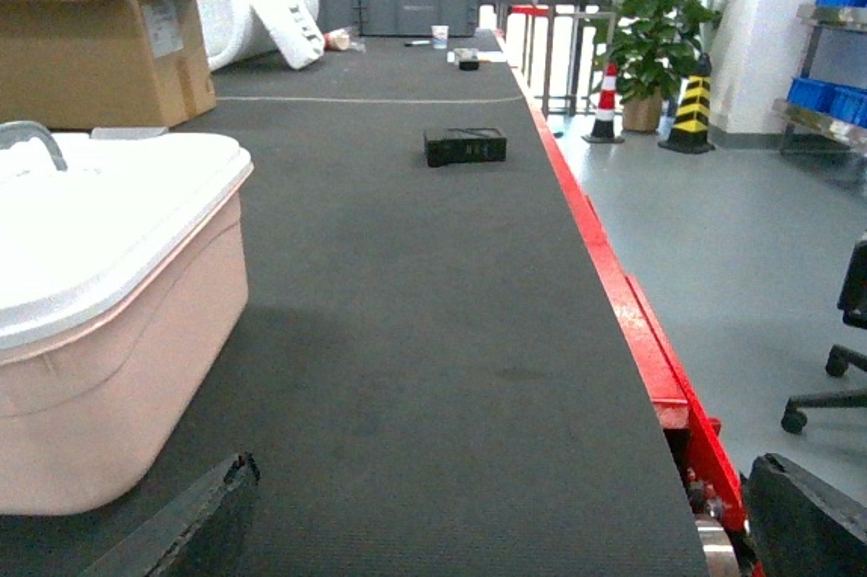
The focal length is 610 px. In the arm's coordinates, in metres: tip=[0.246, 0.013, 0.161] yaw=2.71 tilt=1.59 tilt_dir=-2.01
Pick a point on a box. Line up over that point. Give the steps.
Box: pixel (86, 384)
Where the gripper would land: below the image
Gap right in the image ≈ -0.195 m
Gap up in the image ≈ 0.181 m
Image right, in the arm's axes = (cos(yaw), sin(yaw)) = (cos(2.71), sin(2.71)) = (-0.908, 0.418)
Image up, in the arm's axes = (-sin(yaw), cos(yaw)) = (-0.418, -0.908)
Move = gap right * image right + gap up * image up = -0.195 * (-0.908, 0.418) + 0.181 * (-0.418, -0.908) = (0.101, -0.246) m
Goal = tip + move = (0.246, 0.013) + (0.101, -0.246) = (0.347, -0.233) m
Length of the move = sqrt(0.101^2 + (-0.246)^2) = 0.266 m
Already lined up (within 0.02 m)? 0.266 >= 0.02, so no
